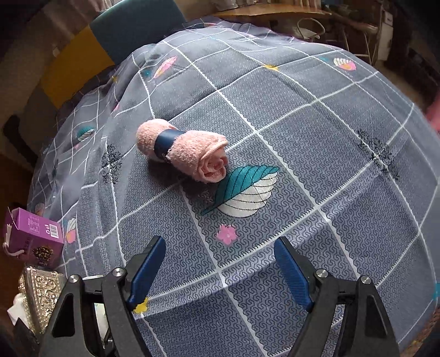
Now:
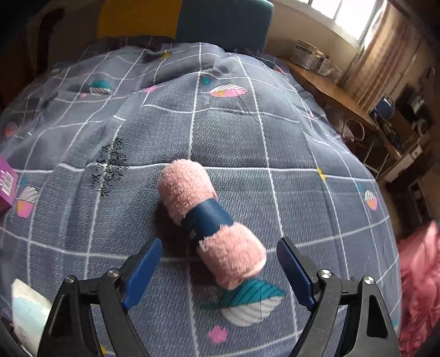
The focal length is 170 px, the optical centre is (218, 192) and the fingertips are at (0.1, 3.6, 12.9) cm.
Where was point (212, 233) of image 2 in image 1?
[171, 145]
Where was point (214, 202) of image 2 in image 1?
[170, 130]
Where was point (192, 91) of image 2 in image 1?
[141, 85]
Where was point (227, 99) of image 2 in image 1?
[165, 72]
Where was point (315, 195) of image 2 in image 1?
[268, 83]
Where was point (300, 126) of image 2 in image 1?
[234, 49]
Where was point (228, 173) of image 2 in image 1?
[187, 112]
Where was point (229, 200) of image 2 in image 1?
[194, 127]
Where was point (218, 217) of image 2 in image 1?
[173, 134]
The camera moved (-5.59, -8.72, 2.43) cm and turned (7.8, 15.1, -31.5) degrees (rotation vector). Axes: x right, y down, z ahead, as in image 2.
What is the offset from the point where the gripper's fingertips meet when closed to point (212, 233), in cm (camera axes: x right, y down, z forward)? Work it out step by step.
Match in image 1: (171, 145)
Lens distortion: small
With the camera's turn undone = (171, 145) rotated by (-7.8, -15.1, 31.5) degrees = (152, 134)
Shift in y = 134 − 233 = -99 px
Pixels from centre = 134 − 192 = -58 px
Depth = (focal length × move down − pixels from centre × move ahead) ÷ shift = (170 × (-8.72) − (-58) × 2.43) ÷ (-99) = (-1482.4 − (-140.94)) ÷ (-99) = -1341.46 ÷ (-99) = 13.6 cm
Right of the camera = (x − centre x) × depth ÷ focal length = (212 − 218) × 13.6 ÷ 170 = -0.5 cm
Down from the camera = (y − centre y) × depth ÷ focal length = (233 − 192) × 13.6 ÷ 170 = 3.3 cm
Offset = (right, down, depth) − fingertips = (-0.5, 3.3, 13.6) − (0.1, 3.6, 12.9) = (-0.6, -0.3, 0.7) cm
If I closed now, would that point be between the fingertips? maybe
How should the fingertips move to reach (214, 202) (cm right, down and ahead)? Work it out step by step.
Match in image 1: (170, 130)
Lens distortion: too large to triangulate
Depth ≈ 14.4 cm
Right of the camera = (x − centre x) × depth ÷ focal length = (214 − 218) × 14.4 ÷ 170 = -0.3 cm
Down from the camera = (y − centre y) × depth ÷ focal length = (202 − 192) × 14.4 ÷ 170 = 0.8 cm
Offset = (right, down, depth) − fingertips = (-0.3, 0.8, 14.4) − (0.1, 3.6, 12.9) = (-0.4, -2.8, 1.5) cm
If I closed now, would that point be between the fingertips? no
